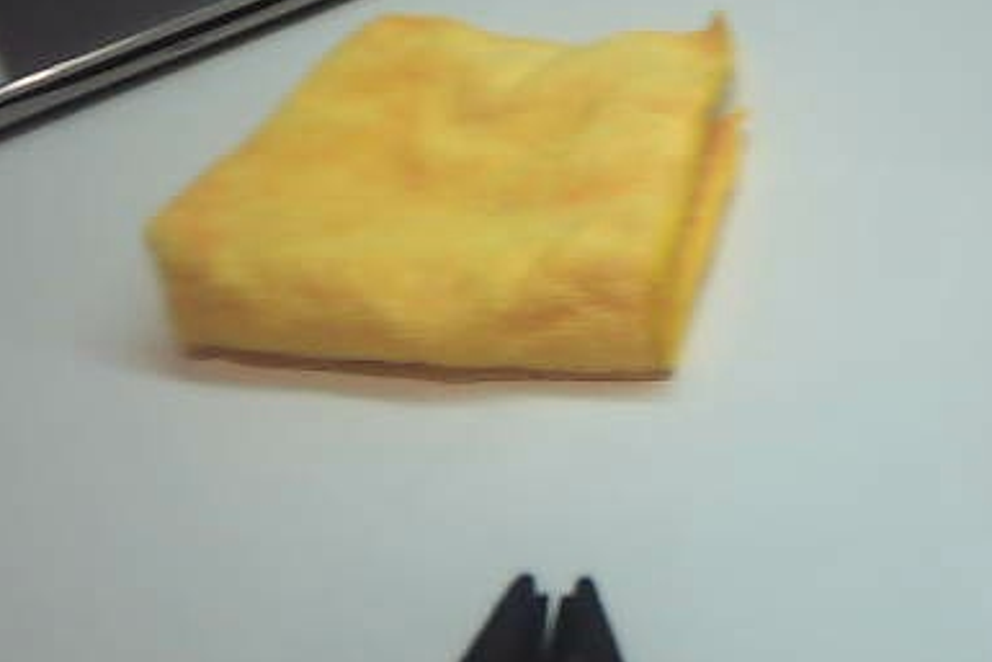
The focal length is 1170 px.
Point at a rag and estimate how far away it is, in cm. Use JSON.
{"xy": [459, 199], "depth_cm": 34.5}
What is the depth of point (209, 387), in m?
0.319
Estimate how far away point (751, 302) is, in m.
0.315
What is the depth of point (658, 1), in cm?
46.9
